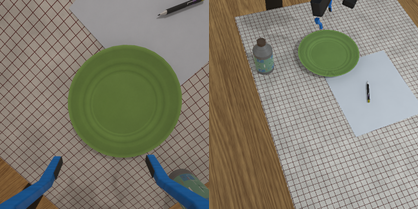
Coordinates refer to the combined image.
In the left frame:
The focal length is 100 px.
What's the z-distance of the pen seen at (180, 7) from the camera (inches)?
7.8 inches.
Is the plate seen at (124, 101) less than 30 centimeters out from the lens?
yes
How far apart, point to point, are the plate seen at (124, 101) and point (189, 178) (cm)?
About 22.8 centimeters apart.
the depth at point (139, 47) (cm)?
The camera is 20.0 centimeters from point (139, 47).
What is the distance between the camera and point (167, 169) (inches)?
That's 10.4 inches.
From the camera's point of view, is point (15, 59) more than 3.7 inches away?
yes
